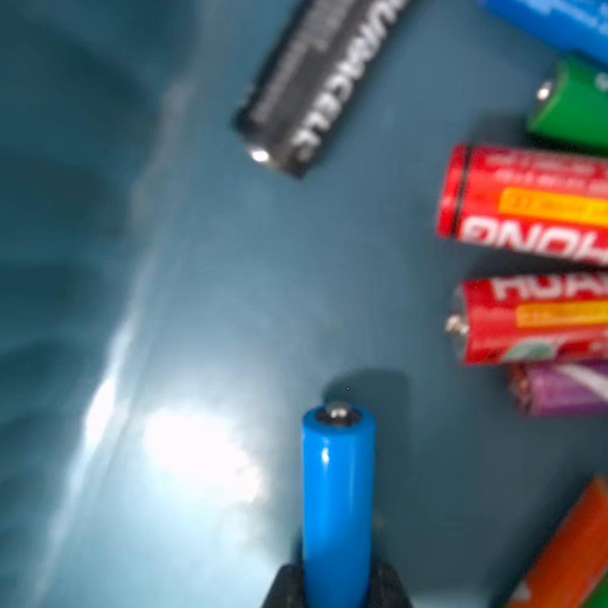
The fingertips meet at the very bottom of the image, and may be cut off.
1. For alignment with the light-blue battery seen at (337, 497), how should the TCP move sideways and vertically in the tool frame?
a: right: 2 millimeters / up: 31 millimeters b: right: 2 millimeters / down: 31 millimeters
a: right: 2 millimeters / up: 31 millimeters
